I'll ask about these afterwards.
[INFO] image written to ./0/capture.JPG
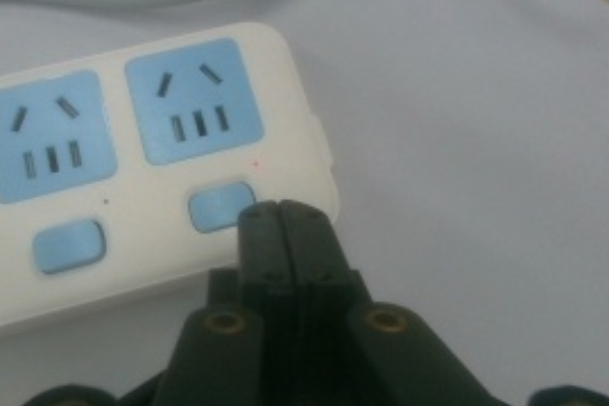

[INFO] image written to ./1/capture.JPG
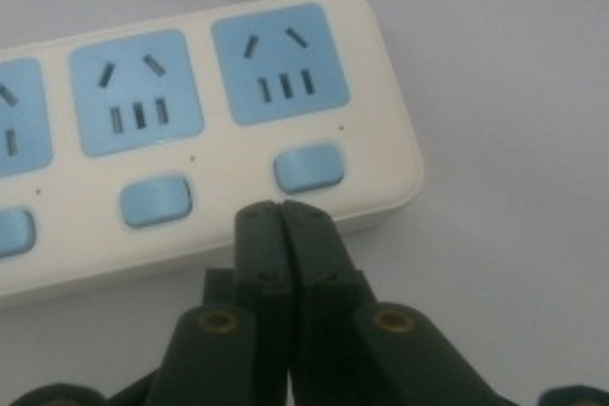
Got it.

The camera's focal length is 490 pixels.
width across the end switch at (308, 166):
1.1 cm.
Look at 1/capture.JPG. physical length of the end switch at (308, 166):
1.9 cm.
